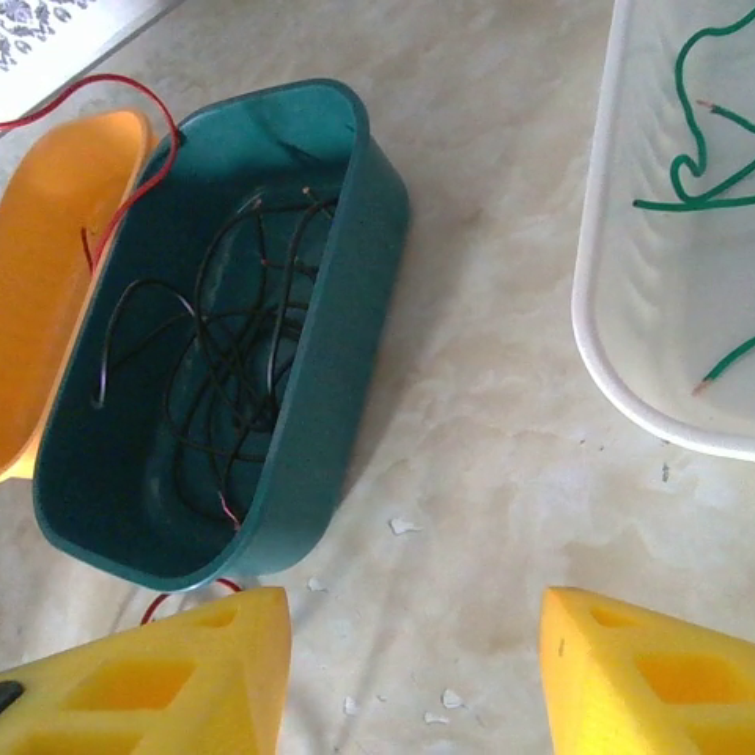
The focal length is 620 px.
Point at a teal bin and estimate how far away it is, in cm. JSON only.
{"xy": [371, 220], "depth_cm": 28.1}
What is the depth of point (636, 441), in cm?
23.6
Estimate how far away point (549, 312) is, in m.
0.271
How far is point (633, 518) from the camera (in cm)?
22.8
